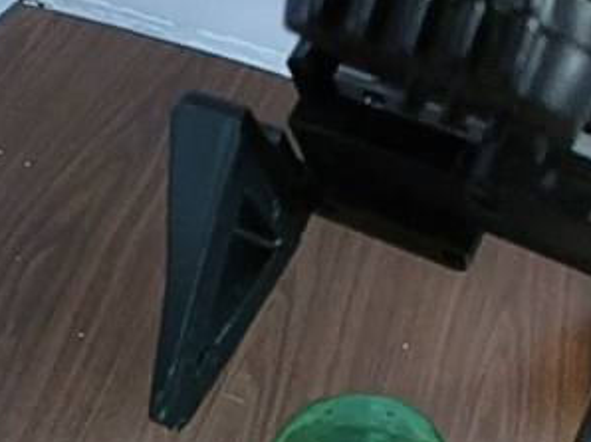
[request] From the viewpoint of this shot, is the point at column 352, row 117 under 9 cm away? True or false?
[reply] False
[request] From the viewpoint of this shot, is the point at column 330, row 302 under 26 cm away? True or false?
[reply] False
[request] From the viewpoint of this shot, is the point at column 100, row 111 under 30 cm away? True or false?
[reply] False
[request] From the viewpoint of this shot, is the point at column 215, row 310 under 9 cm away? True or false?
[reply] False
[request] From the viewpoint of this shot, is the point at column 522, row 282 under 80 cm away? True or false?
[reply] True
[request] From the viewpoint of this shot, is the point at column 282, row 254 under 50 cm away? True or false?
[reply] True
